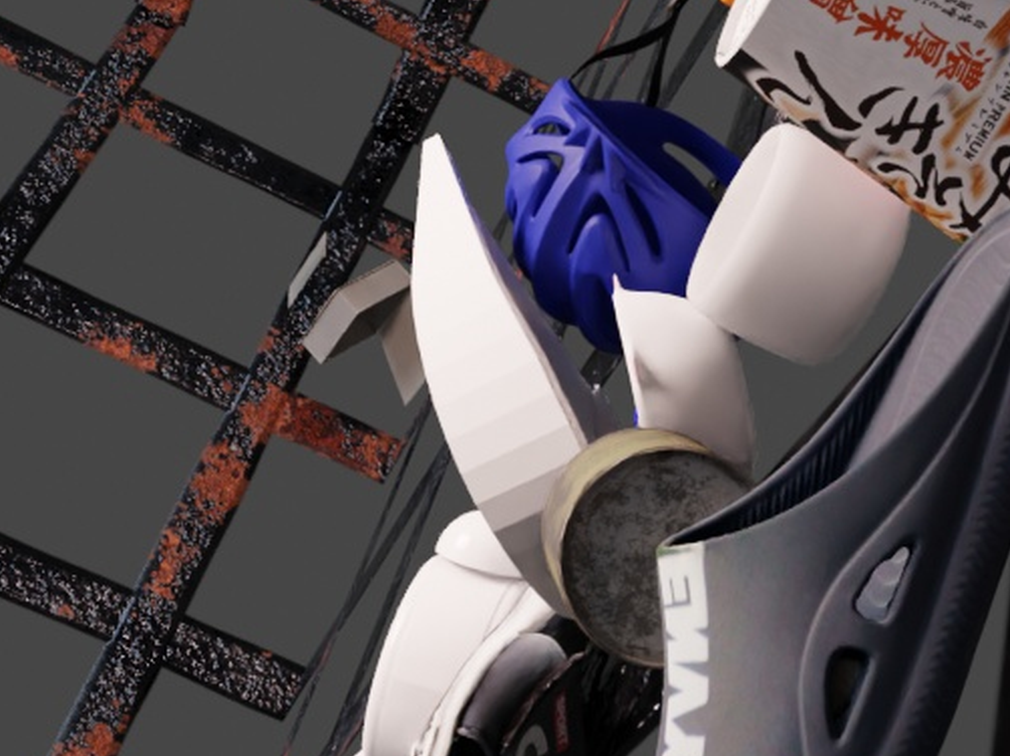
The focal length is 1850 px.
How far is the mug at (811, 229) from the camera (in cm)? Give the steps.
Opposite edges: (845, 157), (739, 339)
Physical size ~ 9.4 cm
Size in the image = sqrt((845 - 739)**2 + (339 - 157)**2) = 211 px
Depth = focal length * physical size / size in the image = 1850 * 9.4 / 211 = 82.4 cm
